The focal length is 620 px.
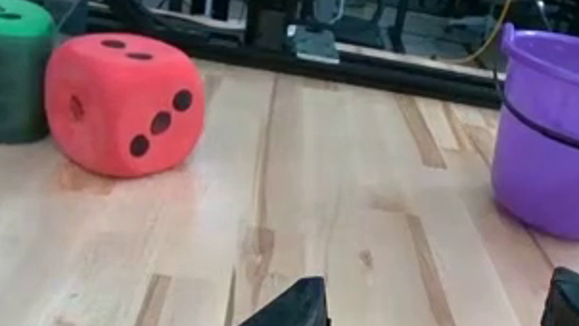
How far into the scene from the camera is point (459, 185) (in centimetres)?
53.5

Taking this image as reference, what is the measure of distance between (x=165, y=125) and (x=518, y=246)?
0.896ft

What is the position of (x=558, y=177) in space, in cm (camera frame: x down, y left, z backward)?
(1.0, -19.7, -43.4)

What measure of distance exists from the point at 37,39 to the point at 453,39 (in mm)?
4223

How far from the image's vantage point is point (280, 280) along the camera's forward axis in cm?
37.6

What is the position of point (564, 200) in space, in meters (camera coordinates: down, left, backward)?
(0.027, -0.206, -0.441)

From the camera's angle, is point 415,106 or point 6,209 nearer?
point 6,209

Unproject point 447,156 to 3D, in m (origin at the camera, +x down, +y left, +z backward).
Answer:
(-0.007, -0.154, -0.592)

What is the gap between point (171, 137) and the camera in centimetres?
46.7

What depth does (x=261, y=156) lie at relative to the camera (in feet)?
1.737

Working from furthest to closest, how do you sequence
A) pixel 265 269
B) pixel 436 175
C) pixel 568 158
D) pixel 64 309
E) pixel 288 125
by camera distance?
pixel 288 125
pixel 436 175
pixel 568 158
pixel 265 269
pixel 64 309

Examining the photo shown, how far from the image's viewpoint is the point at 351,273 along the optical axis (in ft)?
1.284

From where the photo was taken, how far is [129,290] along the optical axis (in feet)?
1.149

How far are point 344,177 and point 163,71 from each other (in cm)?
16.3

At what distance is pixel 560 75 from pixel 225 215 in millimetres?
246

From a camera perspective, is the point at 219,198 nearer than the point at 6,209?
No

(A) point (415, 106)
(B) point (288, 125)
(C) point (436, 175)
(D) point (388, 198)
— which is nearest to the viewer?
(D) point (388, 198)

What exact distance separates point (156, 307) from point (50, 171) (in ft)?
0.537

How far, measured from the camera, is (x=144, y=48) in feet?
1.529

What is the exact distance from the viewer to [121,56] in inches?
17.47

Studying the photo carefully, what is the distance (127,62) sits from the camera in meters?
0.435

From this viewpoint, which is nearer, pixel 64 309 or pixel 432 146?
pixel 64 309

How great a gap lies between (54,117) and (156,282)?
0.532 feet
